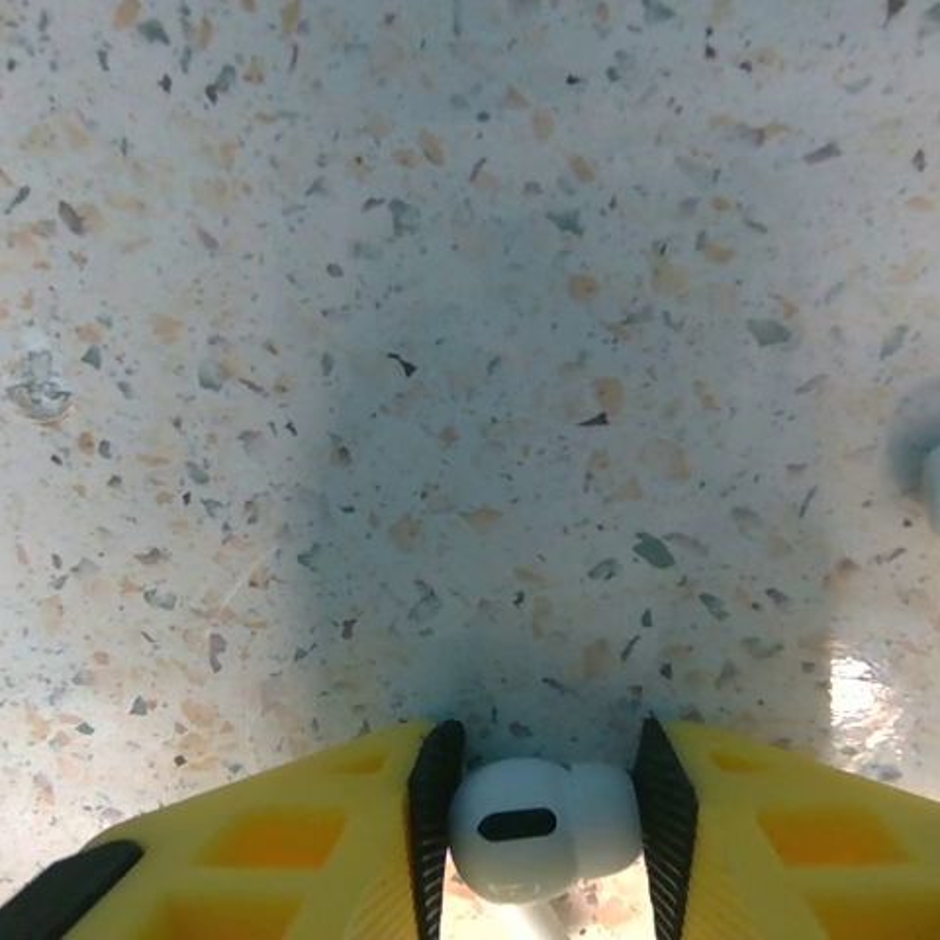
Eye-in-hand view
whats the distance to the gripped earbud from the gripper fingers
Answer: 1.0 cm
